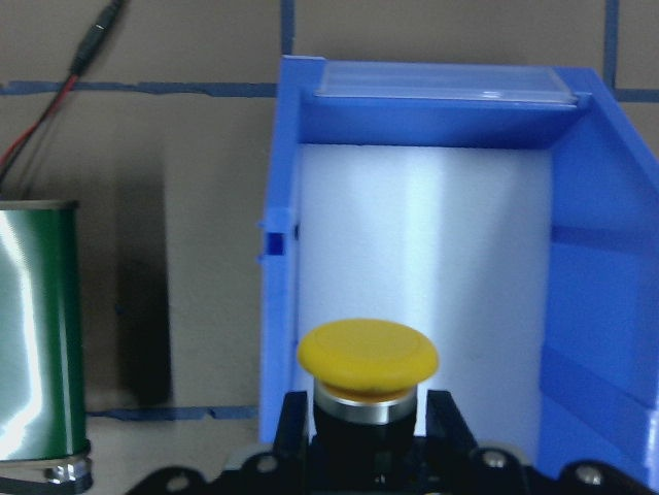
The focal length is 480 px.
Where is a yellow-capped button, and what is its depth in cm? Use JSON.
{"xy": [357, 356], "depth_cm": 14.0}
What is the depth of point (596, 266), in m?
0.283
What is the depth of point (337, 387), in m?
0.138
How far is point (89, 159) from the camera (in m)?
0.343
